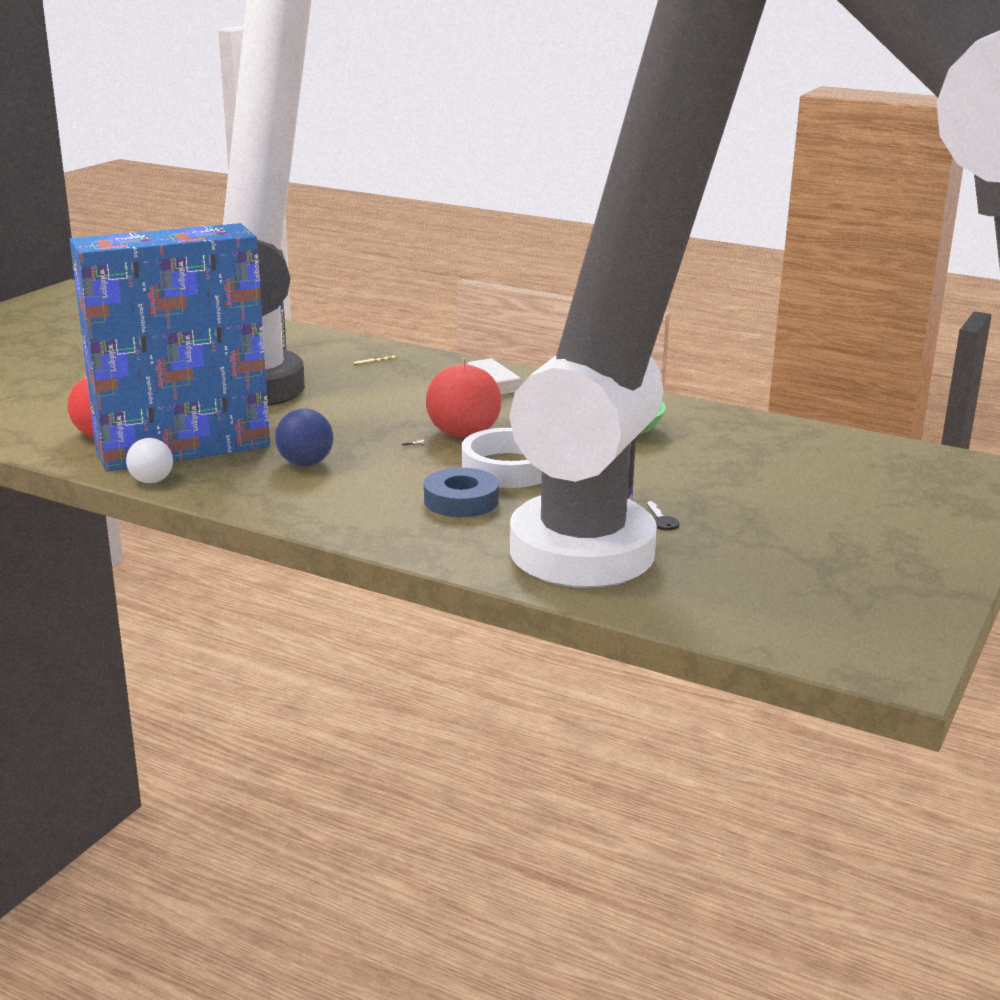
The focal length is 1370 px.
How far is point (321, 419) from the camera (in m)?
1.33
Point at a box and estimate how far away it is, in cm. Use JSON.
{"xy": [173, 340], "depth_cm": 130.6}
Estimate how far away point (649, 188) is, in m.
0.99
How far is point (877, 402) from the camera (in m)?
3.65
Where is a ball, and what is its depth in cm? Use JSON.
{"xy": [149, 460], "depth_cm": 128.2}
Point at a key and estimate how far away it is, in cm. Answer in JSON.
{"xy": [663, 520], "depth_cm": 124.0}
